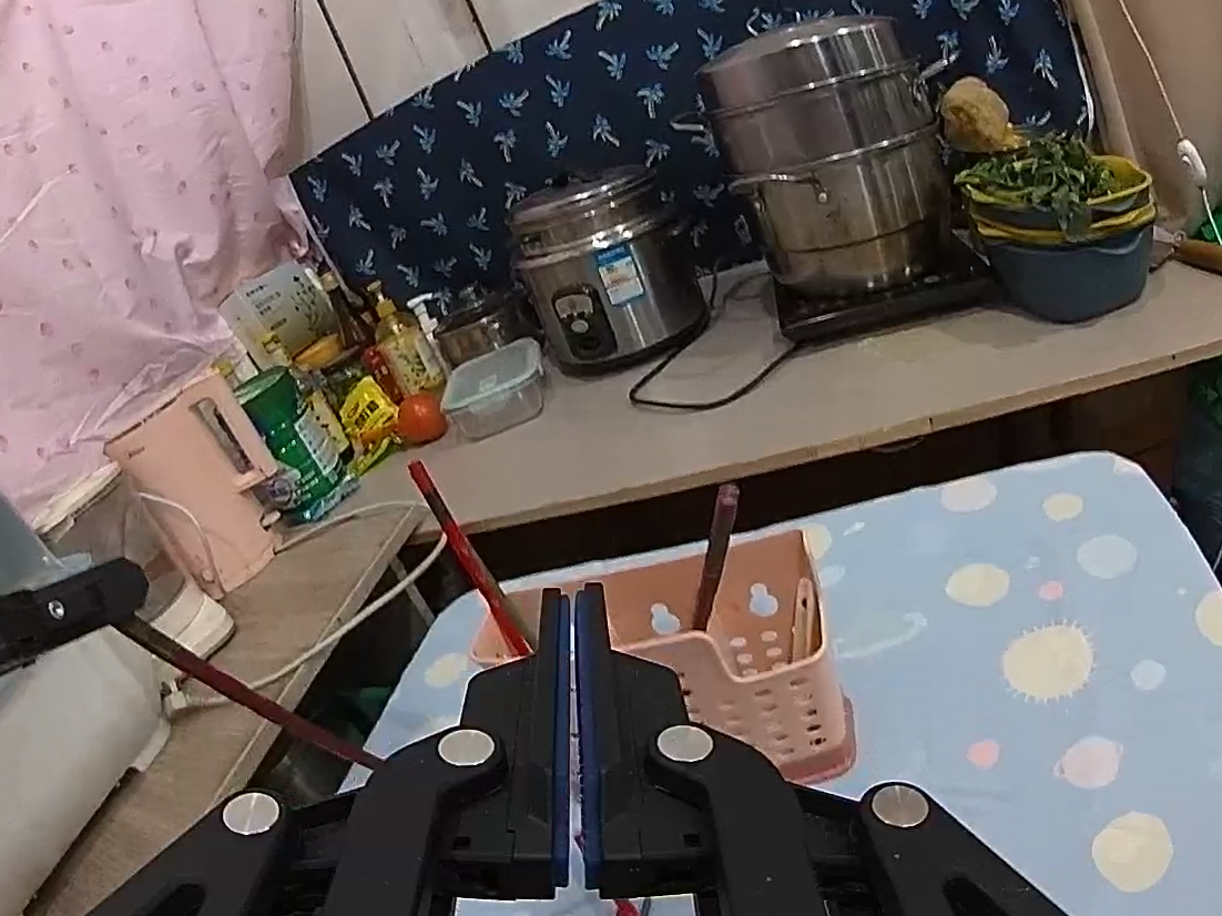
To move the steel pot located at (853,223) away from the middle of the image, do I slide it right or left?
right
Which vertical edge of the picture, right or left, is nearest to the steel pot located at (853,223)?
right
